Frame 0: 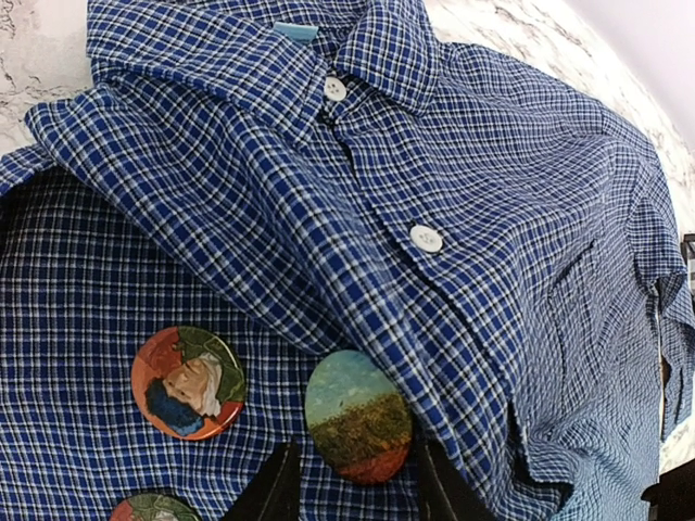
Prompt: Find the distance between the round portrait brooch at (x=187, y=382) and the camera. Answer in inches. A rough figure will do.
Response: 5 in

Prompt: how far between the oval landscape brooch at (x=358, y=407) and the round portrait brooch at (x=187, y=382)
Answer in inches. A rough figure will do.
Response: 3 in

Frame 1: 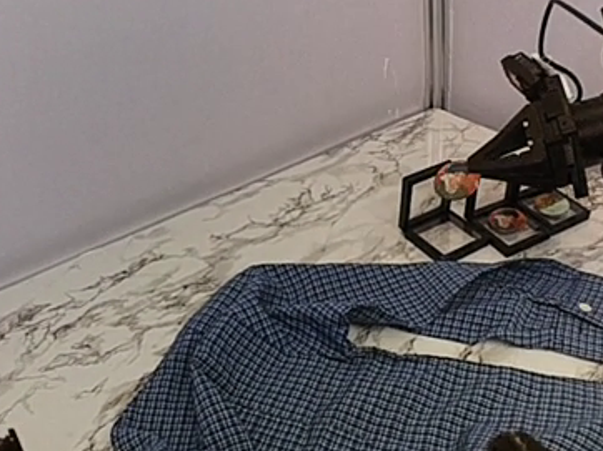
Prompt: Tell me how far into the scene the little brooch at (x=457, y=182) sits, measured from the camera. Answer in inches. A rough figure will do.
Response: 19 in

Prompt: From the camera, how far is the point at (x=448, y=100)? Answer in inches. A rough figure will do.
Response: 37 in

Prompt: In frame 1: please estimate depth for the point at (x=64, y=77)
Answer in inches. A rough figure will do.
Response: 22 in

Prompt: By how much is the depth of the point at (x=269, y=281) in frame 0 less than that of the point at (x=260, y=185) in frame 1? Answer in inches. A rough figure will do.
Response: 25 in

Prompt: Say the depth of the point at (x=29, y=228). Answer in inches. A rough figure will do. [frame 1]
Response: 24 in

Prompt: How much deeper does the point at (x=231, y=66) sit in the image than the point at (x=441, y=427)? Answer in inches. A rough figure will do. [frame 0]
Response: 1 in

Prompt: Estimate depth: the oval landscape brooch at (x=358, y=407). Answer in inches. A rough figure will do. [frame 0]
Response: 4 in

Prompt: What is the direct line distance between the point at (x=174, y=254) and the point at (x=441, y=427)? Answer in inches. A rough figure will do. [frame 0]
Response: 3 in

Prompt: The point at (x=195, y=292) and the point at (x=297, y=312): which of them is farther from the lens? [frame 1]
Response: The point at (x=195, y=292)

